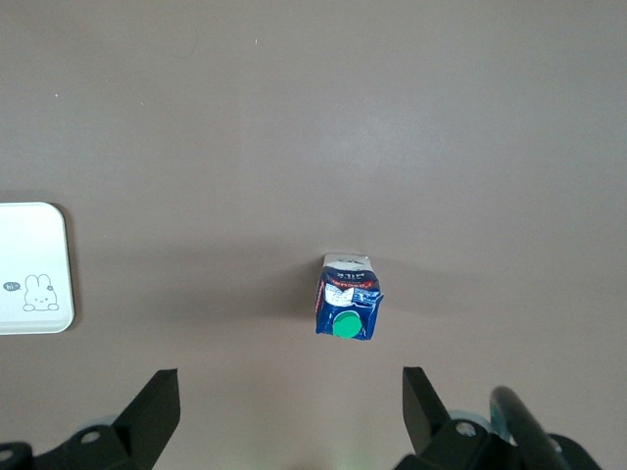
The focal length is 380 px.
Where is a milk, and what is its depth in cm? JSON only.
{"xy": [348, 308], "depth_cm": 43.2}
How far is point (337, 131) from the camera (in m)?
0.603
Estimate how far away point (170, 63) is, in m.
0.588
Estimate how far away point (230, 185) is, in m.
0.615
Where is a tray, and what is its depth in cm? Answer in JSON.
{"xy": [29, 265], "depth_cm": 62.7}
